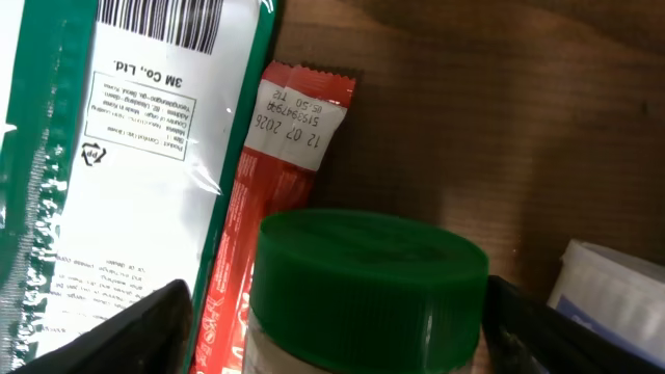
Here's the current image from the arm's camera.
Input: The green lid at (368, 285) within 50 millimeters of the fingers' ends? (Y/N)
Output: Y
